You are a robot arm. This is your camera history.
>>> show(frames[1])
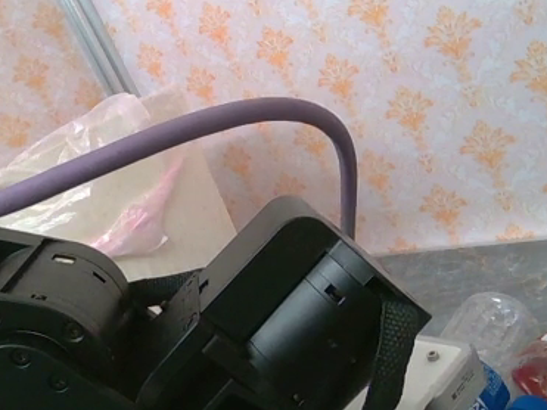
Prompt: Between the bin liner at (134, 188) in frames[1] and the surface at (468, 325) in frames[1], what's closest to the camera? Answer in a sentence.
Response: That would be the surface at (468, 325) in frames[1].

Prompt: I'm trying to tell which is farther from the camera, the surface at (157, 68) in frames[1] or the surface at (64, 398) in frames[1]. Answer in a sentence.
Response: The surface at (157, 68) in frames[1] lies farther out.

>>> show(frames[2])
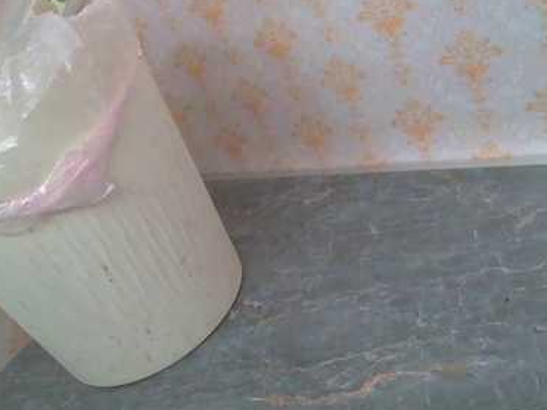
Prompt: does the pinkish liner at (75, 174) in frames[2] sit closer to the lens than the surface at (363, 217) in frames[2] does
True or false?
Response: True

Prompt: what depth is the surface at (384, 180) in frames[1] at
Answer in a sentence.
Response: The camera is 0.734 m from the surface at (384, 180) in frames[1].

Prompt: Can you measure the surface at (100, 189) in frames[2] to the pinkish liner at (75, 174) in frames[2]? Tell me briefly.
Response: Roughly 0.024 m in a straight line.

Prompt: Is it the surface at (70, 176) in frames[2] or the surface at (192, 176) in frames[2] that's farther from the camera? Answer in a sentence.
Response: The surface at (192, 176) in frames[2] is the more distant one.

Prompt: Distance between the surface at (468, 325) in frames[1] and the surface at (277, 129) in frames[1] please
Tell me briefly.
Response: roughly 0.444 m

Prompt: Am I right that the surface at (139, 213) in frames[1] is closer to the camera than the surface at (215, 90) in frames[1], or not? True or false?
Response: True

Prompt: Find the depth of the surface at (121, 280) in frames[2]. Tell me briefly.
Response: About 0.470 m from the camera.

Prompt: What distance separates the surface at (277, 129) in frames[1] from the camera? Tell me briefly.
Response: Looks like 0.794 m.

